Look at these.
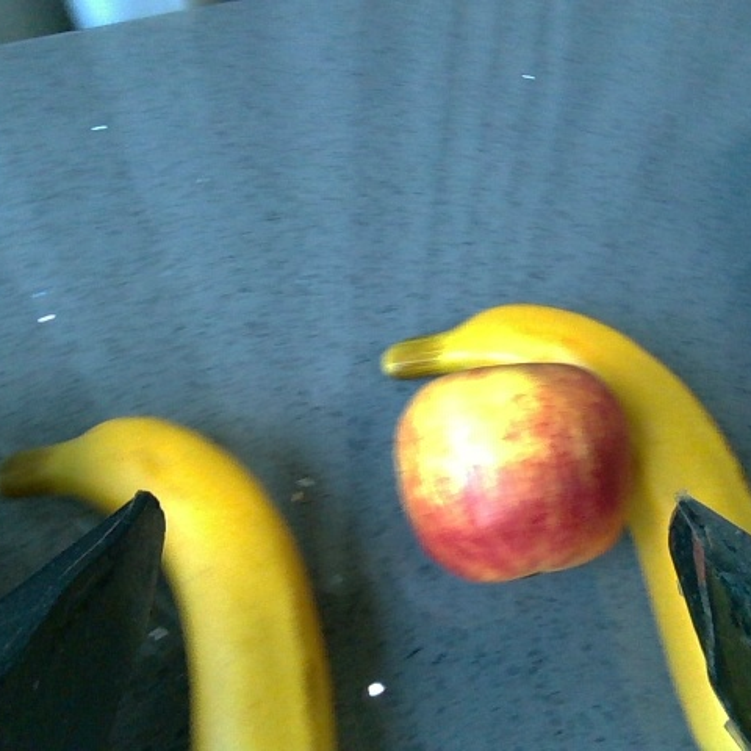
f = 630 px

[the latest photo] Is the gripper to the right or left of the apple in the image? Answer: Left.
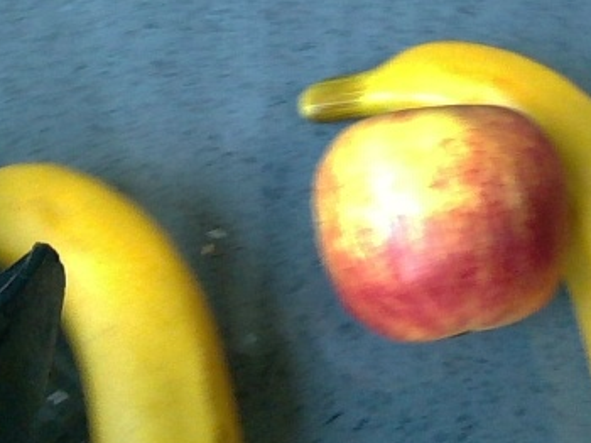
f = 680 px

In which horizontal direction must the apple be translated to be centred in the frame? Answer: Left.
